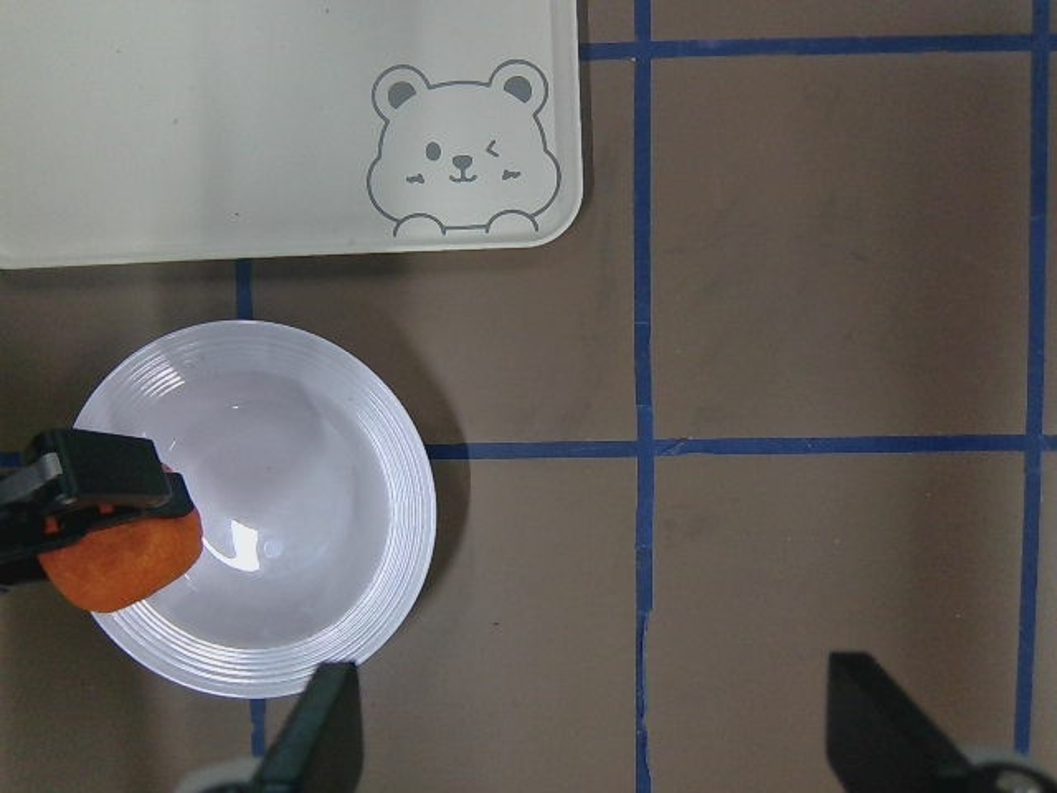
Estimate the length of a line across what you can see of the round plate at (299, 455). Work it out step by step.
True span ≈ 22.5 cm
Opposite edges: (242, 321), (278, 695)
Span in pixels = √((278 - 242)² + (695 - 321)²) = 376 px
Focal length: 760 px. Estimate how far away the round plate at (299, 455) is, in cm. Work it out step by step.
Distance from the camera = focal length × true span / span in pixels = 760 × 22.5 / 376 = 45.5 cm
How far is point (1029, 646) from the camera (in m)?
0.468
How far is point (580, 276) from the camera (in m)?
0.458
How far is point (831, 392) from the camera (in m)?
0.460
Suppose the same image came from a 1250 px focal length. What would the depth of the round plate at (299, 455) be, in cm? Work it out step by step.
Distance from the camera = focal length × true span / span in pixels = 1250 × 22.5 / 376 = 74.8 cm
